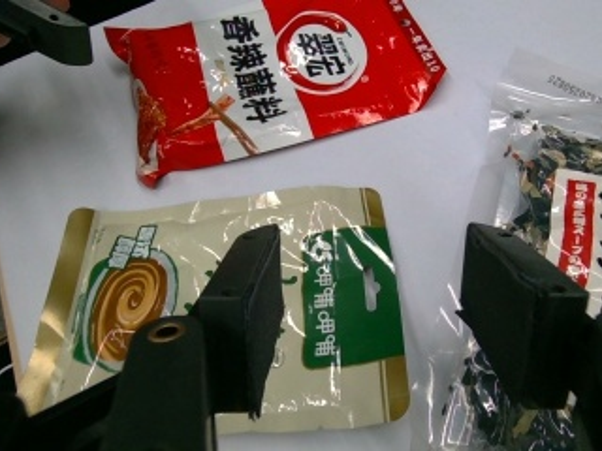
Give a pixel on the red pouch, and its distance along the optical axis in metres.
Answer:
(269, 64), 0.296 metres

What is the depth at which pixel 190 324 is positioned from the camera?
0.071 meters

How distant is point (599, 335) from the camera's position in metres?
0.061

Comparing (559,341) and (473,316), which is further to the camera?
(473,316)

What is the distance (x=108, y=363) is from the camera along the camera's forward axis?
196 millimetres

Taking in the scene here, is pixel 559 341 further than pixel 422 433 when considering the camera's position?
No

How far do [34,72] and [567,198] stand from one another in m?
0.395

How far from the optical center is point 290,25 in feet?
1.029

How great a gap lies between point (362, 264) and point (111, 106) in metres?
0.224

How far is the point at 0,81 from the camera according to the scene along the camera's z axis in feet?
1.142

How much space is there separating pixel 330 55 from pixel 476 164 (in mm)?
135

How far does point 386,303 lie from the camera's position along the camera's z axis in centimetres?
19.7

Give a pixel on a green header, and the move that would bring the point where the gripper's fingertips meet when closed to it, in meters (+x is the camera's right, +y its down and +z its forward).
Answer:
[337, 318], offset (-0.001, 0.039, 0.090)

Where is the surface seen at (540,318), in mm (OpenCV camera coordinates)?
(41, 16, 67)

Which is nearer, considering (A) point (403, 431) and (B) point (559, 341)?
(B) point (559, 341)

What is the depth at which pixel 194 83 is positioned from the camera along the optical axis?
0.935 ft

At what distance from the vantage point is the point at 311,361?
0.192 metres

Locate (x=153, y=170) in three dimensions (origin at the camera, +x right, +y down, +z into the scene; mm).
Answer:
(-90, -34, 262)

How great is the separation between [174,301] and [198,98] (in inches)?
5.56
